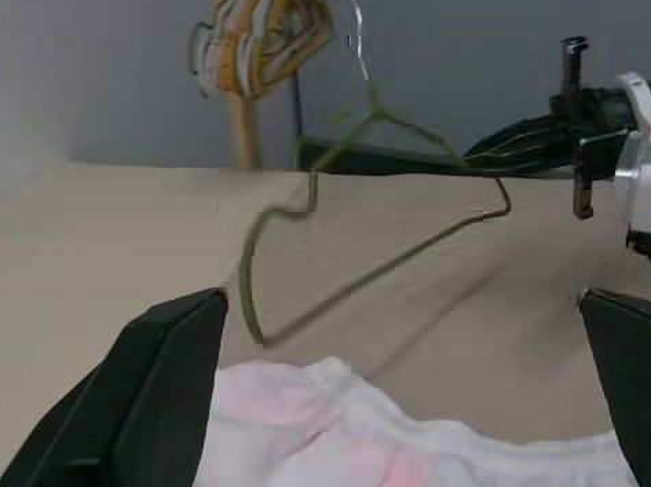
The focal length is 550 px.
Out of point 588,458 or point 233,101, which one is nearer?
point 588,458

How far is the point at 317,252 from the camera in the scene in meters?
0.54

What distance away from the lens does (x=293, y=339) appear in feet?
1.37

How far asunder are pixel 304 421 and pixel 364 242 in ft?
0.87

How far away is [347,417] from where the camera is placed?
316mm

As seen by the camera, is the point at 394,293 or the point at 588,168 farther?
the point at 394,293

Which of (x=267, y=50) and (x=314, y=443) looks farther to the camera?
(x=267, y=50)

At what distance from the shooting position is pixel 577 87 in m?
0.36

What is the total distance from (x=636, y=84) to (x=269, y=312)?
0.31 meters

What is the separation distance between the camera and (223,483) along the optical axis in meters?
0.28

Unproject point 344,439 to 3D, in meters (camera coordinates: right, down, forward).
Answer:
(0.011, 0.112, 0.303)

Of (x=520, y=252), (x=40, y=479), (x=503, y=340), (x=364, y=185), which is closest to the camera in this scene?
(x=40, y=479)

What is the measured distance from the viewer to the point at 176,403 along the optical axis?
0.08 meters

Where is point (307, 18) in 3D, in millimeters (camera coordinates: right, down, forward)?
(-24, -307, 762)

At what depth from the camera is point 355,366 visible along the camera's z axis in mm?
387

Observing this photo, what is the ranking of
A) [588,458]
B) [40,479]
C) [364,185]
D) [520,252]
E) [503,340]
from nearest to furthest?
[40,479] < [588,458] < [503,340] < [520,252] < [364,185]

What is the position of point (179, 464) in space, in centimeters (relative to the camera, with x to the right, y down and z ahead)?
(-2.1, 3.2, 7.8)

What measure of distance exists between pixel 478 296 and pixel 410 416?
5.97 inches

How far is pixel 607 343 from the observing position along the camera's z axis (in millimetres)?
91

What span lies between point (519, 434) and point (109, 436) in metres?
0.31

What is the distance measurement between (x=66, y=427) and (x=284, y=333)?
1.193 feet

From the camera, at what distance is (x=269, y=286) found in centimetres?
48.8

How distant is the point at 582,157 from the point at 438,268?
18.3cm
